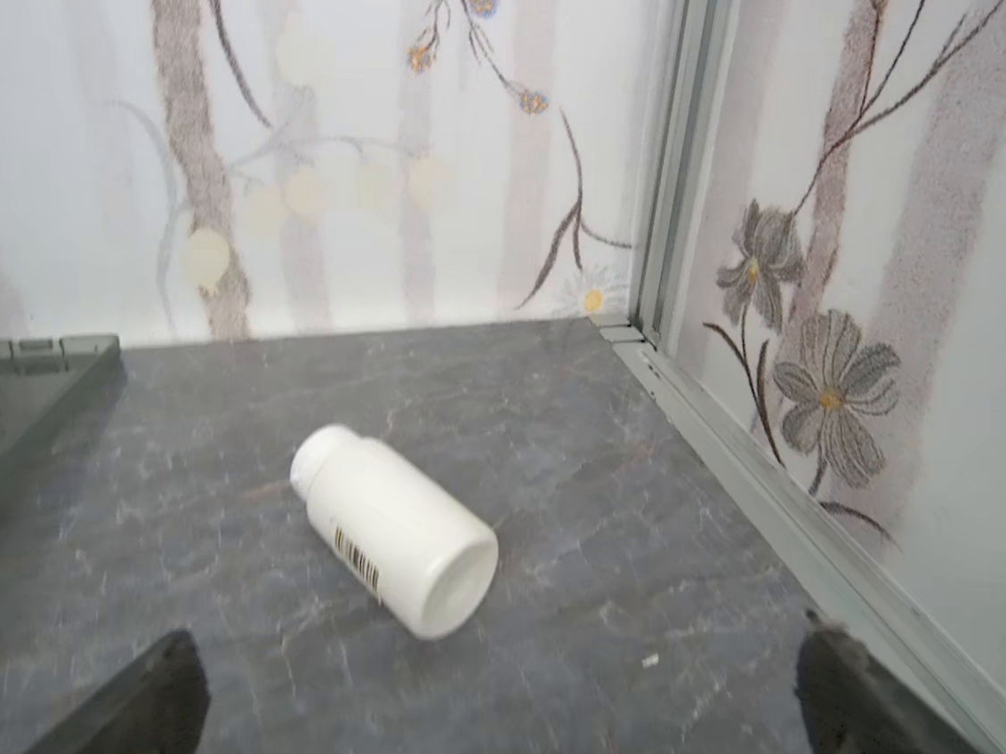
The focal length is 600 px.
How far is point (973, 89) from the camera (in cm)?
29.4
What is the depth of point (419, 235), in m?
0.509
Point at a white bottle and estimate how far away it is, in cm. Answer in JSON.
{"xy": [397, 526], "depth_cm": 25.8}
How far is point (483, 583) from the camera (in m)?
0.270
